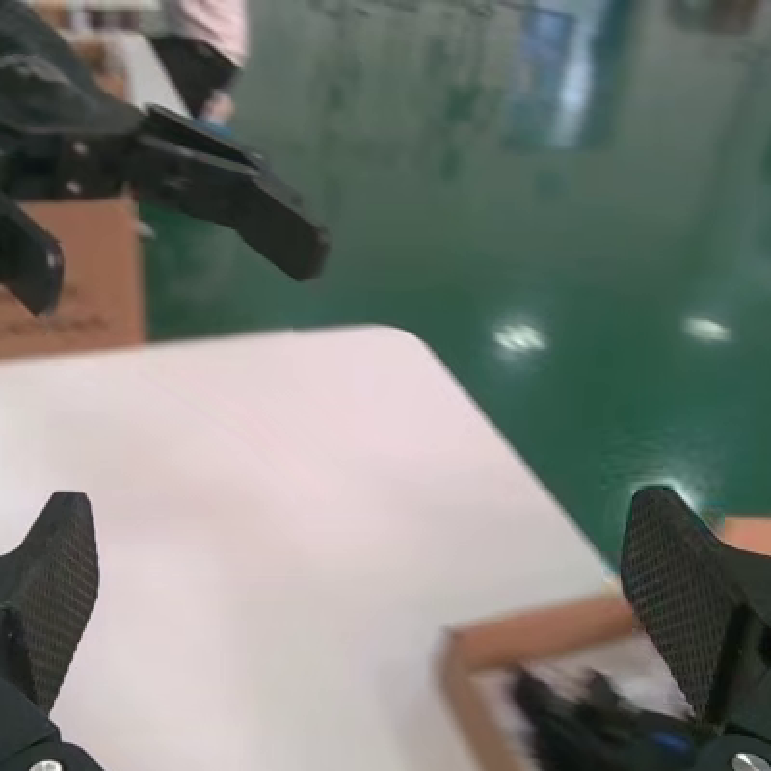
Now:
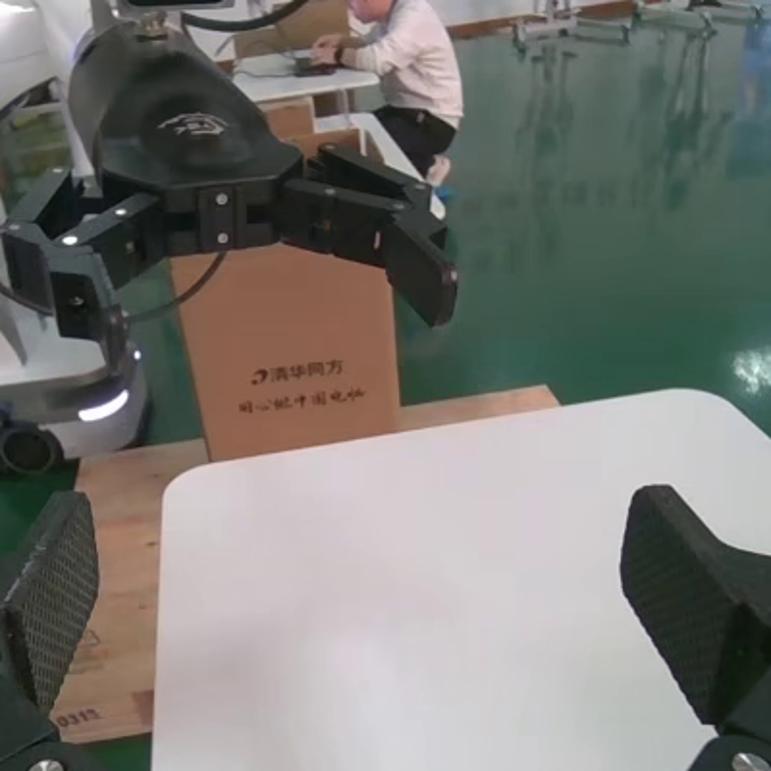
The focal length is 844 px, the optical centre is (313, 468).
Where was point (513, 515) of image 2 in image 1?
[202, 443]
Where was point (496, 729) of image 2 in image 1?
[142, 655]
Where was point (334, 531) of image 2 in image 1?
[7, 451]
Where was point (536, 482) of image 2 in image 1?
[232, 412]
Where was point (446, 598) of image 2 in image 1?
[115, 523]
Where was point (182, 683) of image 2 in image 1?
out of view
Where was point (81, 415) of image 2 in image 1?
out of view
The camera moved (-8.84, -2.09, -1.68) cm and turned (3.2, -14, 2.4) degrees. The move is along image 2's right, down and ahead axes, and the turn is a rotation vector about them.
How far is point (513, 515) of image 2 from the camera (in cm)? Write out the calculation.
In image 1: (202, 443)
Lens distortion: small
With the camera's turn undone = (202, 443) rotated by (-3.2, 14, -2.4) degrees = (409, 491)
Parallax in x = 409 - 513 = -104 px
Pixels from centre = 409 - 313 = 96 px
Depth = (focal length · move right - pixels from centre · move ahead) / parallax = (844 · (-8.84) - 96 · (-1.68)) / (-104) = (-7460.96 - (-161.28)) / (-104) = -7299.68 / (-104) = 70.2 cm
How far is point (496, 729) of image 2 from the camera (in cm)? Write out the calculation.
In image 1: (142, 655)
Lens distortion: small
With the camera's turn undone = (142, 655) rotated by (-3.2, 14, -2.4) degrees = (359, 704)
Parallax in x = 359 - 496 = -137 px
Pixels from centre = 359 - 313 = 46 px
Depth = (focal length · move right - pixels from centre · move ahead) / parallax = (844 · (-8.84) - 46 · (-1.68)) / (-137) = (-7460.96 - (-77.28)) / (-137) = -7383.68 / (-137) = 53.9 cm
